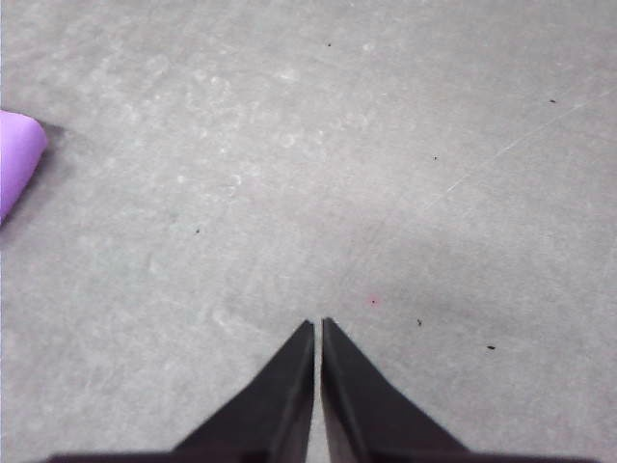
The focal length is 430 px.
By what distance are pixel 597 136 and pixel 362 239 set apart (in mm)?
237

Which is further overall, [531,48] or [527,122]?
[531,48]

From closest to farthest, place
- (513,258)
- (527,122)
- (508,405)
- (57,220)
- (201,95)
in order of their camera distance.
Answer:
(508,405), (513,258), (57,220), (527,122), (201,95)

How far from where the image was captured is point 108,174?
396 millimetres

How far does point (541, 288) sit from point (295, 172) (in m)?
0.22

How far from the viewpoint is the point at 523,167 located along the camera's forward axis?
384 millimetres

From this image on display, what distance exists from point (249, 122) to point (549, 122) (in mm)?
279

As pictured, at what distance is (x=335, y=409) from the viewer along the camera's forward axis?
0.294 feet

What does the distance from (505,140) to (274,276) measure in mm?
242

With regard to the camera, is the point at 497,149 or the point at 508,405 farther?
the point at 497,149

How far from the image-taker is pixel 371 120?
41.3 centimetres

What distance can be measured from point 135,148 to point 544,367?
0.39m

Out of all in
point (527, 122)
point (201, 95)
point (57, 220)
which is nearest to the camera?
point (57, 220)

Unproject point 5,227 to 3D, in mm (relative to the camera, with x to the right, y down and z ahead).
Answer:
(-268, -3, 377)

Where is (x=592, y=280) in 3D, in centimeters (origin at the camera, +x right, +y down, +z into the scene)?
(21.2, 3.9, 33.8)

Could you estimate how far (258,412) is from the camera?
7.7 cm

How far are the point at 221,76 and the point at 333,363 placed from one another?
0.41 m

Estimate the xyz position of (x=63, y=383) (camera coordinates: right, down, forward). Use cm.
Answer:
(-18.6, 11.2, 32.0)

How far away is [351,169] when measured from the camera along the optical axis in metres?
0.39

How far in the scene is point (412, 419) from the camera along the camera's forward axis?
75mm

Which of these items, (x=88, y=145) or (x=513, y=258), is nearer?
(x=513, y=258)

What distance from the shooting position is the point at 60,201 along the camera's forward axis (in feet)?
1.27

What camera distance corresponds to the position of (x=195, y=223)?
37.2 cm
